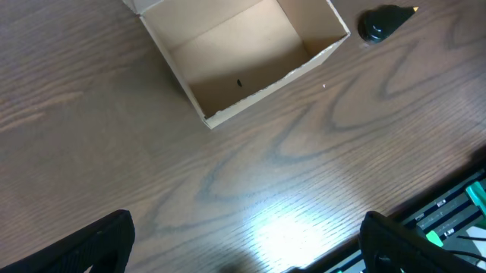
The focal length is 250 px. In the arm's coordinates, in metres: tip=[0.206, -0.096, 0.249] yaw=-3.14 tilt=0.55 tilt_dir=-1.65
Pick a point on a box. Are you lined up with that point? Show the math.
Box: pixel (240, 45)
Where the gripper would land: (234, 177)
Gap right in the picture: about 0.005 m
Gap up in the picture: about 0.195 m
Picture right, in the arm's axes = (cos(yaw), sin(yaw)) = (cos(-3.14), sin(-3.14)) = (-1.000, -0.002)
Picture up, in the arm's axes = (-sin(yaw), cos(yaw)) = (0.002, -1.000)
Move = gap right * picture right + gap up * picture up = 0.005 * (-1.000, -0.002) + 0.195 * (0.002, -1.000) = (-0.005, -0.195) m
New position = tip + move = (0.206, -0.096) + (-0.005, -0.195) = (0.201, -0.291) m
Length of the move = sqrt((-0.005)^2 + (-0.195)^2) = 0.195 m
Lined up (within 0.02 m)? 0.195 >= 0.02, so no
